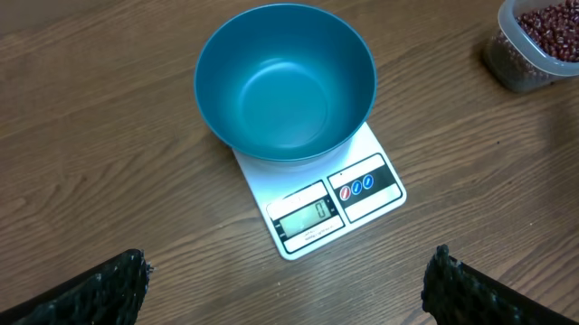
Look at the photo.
TCP to the blue bowl located at (286,80), side/vertical/depth components in centimetres? A rough figure will do. Reply in plain English. Move the gripper 0 cm left, 1 cm up and 27 cm forward.
Tool tip moves 40 cm along its heading. Still short of the display located at (312,213) afterwards? Yes or no? no
does the gripper need to shift right to line up with the white scale located at (322,194)
Yes or no? yes
how far forward must the claw go to be level with the white scale located at (322,194)
In centimetres, please. A rough figure will do. Reply in plain English. Still 20 cm.
